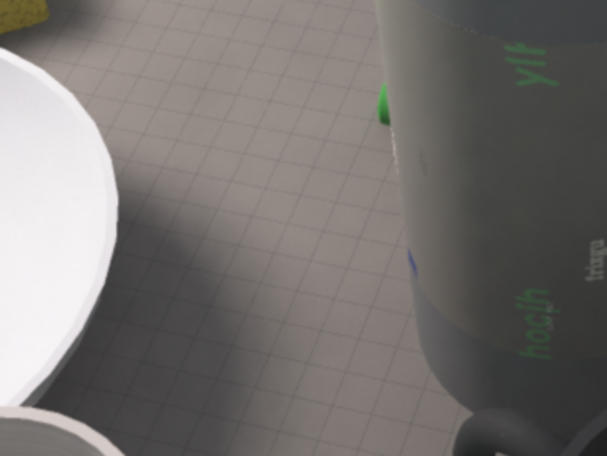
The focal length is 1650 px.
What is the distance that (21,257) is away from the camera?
19.95 inches

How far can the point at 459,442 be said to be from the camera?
1.214 ft

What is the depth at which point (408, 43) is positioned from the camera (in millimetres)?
359

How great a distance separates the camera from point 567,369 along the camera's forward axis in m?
0.425

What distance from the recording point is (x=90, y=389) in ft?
1.587

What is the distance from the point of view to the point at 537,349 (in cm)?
42.0
